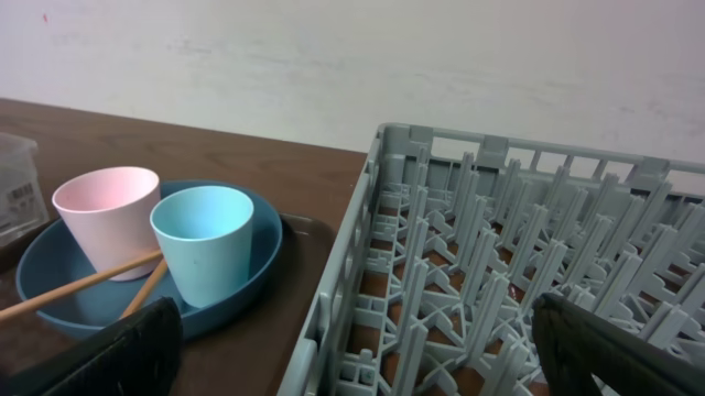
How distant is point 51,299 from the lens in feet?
0.783

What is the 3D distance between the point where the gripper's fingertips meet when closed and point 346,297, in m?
0.163

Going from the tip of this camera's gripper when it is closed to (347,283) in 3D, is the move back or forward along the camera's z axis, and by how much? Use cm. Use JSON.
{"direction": "forward", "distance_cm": 16.1}

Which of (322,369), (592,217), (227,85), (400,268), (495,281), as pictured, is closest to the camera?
(322,369)

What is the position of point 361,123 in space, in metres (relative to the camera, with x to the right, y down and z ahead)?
(0.022, -0.124, 0.613)

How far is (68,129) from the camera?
63.0 centimetres

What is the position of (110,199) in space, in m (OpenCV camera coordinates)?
(-0.213, 0.003, 0.316)

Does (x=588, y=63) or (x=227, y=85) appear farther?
(x=227, y=85)

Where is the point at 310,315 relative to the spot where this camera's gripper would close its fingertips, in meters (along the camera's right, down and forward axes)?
(-0.020, 0.027, 0.091)

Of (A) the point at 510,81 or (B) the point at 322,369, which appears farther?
(A) the point at 510,81

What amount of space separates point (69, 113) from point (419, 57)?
67.5 centimetres

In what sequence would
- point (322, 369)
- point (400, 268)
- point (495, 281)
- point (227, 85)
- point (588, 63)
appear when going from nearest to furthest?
point (322, 369) < point (495, 281) < point (400, 268) < point (588, 63) < point (227, 85)

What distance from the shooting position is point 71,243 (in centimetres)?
31.6

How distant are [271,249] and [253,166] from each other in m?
0.256

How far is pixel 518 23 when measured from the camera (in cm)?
50.0

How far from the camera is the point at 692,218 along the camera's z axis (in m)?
0.388

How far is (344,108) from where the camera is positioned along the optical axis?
607 mm

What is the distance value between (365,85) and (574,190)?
13.32 inches

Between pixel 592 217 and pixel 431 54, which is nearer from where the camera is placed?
pixel 592 217

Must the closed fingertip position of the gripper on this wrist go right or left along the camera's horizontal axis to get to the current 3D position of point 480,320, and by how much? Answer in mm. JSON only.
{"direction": "right", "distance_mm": 94}

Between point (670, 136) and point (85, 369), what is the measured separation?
27.94 inches

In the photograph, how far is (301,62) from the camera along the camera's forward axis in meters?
0.585

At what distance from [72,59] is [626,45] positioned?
0.929 meters

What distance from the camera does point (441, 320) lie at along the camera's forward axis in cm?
29.4

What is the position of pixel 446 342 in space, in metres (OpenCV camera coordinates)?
(0.078, 0.117, 0.285)

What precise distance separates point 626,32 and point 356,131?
40.6 cm

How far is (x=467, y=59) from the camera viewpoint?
534 mm
